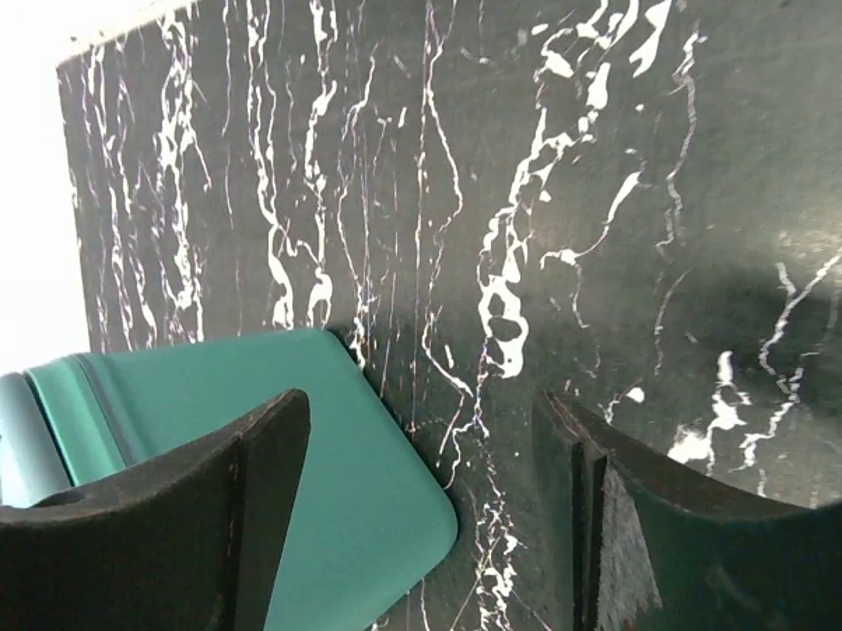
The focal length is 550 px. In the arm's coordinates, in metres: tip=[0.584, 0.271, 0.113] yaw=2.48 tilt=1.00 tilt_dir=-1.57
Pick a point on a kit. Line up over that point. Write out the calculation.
Kit: at (371, 512)
Going straight down, the gripper lands at: (581, 353)
Gap right in the image: about -0.073 m
Gap up in the image: about -0.075 m
Image right, in the arm's axes = (cos(yaw), sin(yaw)) = (cos(2.48), sin(2.48)) = (-0.789, 0.614)
Image up, in the arm's axes = (-sin(yaw), cos(yaw)) = (-0.614, -0.789)
Move = gap right * image right + gap up * image up = -0.073 * (-0.789, 0.614) + (-0.075) * (-0.614, -0.789) = (0.104, 0.014) m
Goal = tip + move = (0.584, 0.271) + (0.104, 0.014) = (0.688, 0.285) m
Length of the move = sqrt(0.104^2 + 0.014^2) = 0.105 m
Lined up before moving (within 0.02 m)? 0.105 >= 0.02, so no
